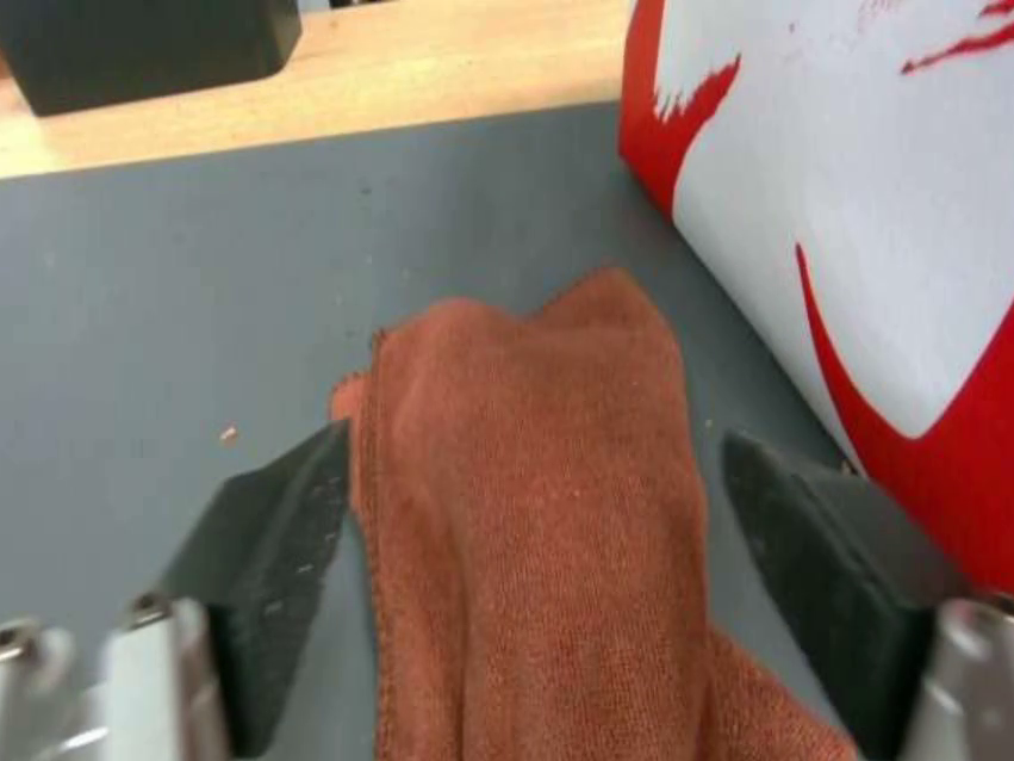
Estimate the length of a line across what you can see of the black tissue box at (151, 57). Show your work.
True span ≈ 23.4 cm
Edge pixels: (4, 57), (287, 57)
Apparent span = 287 − 4 = 283 px
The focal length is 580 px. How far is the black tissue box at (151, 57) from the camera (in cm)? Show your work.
Distance = focal length × true span / apparent span = 580 × 23.4 / 283 = 48.0 cm
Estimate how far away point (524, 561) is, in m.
0.165
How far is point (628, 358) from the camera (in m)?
0.199
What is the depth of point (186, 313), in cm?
30.3
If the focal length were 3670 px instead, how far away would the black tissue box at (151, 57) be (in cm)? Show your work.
Distance = focal length × true span / apparent span = 3670 × 23.4 / 283 = 303.5 cm
